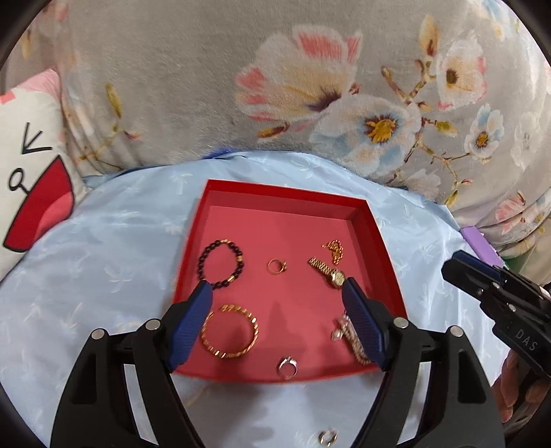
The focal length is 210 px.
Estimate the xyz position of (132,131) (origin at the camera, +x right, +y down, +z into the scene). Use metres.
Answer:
(-0.257, -0.166, 0.291)

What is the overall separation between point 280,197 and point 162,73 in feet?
0.90

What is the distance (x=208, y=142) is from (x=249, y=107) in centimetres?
10.1

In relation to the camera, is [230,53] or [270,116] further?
[270,116]

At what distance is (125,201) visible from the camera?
0.28 m

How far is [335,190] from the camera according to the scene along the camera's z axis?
1.198ft

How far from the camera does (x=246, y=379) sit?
0.539 ft

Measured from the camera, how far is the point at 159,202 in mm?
293

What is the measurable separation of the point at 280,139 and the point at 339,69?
0.531ft

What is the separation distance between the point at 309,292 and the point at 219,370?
0.14 meters

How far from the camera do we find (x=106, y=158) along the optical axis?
1.043 feet

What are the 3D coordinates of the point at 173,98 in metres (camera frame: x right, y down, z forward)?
(-0.162, -0.199, 0.265)

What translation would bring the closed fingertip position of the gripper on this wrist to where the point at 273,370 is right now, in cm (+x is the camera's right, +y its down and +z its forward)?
(-0.2, 11.2, 4.5)

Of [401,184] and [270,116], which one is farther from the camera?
[401,184]

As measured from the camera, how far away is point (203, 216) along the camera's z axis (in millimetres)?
267

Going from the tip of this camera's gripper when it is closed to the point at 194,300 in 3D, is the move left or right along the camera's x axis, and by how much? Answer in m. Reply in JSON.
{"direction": "left", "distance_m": 0.038}

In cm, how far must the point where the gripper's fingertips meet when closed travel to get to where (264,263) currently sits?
13.4

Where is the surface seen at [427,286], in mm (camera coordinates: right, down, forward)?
(261, 107, 282)

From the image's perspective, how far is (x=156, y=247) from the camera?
0.25 metres

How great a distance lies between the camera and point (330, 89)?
0.27m

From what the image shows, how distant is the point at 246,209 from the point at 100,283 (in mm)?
238

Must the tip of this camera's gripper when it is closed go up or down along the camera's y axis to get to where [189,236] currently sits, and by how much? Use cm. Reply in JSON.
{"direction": "up", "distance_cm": 2.1}

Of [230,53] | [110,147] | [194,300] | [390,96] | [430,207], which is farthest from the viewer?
[430,207]

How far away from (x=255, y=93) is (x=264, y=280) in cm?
26.8

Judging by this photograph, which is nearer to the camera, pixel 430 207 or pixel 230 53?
pixel 230 53

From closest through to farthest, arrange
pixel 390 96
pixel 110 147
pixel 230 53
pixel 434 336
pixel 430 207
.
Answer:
pixel 434 336
pixel 230 53
pixel 390 96
pixel 110 147
pixel 430 207

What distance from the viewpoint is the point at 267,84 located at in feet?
0.88
